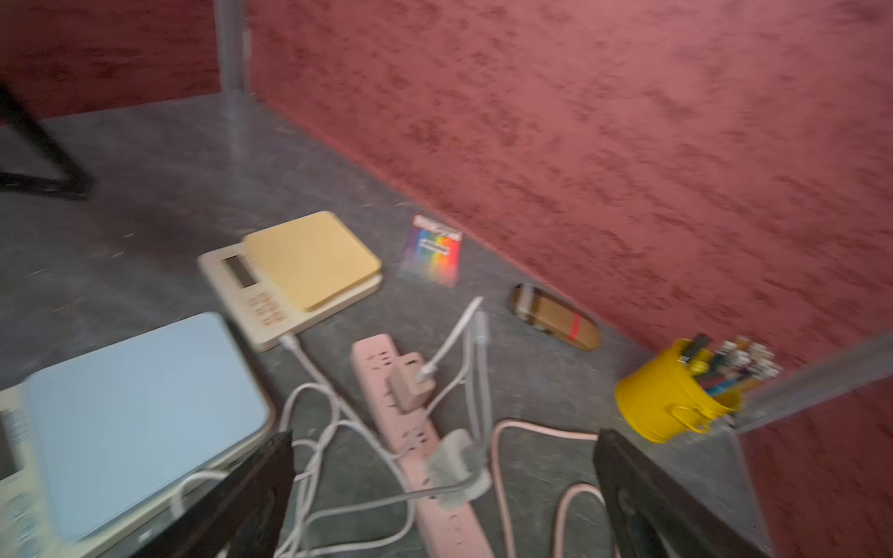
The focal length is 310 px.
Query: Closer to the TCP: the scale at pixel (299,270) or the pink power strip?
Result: the pink power strip
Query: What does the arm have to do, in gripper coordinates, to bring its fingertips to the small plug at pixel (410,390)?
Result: 0.030 m to the left, 0.138 m down and 0.157 m forward
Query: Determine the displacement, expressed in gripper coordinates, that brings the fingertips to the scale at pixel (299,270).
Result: 0.176 m to the left, 0.080 m down and 0.280 m forward
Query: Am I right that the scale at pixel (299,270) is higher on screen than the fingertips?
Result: yes
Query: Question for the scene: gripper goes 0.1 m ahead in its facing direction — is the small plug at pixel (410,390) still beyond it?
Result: yes
